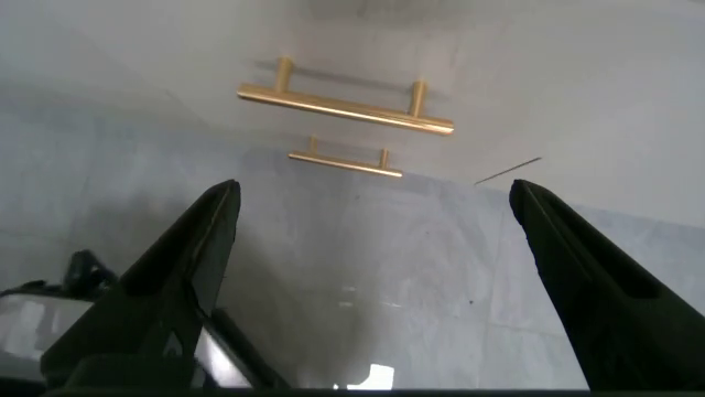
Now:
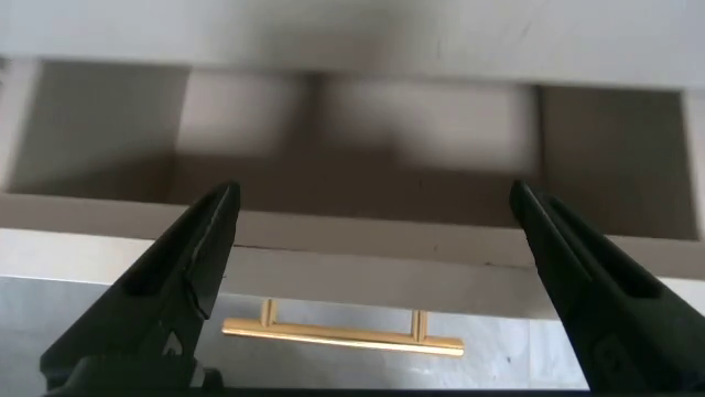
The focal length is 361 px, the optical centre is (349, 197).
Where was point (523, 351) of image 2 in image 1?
[486, 296]
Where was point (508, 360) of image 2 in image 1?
[470, 302]
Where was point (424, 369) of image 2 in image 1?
[393, 304]
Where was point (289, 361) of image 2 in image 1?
[266, 284]
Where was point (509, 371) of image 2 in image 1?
[470, 312]
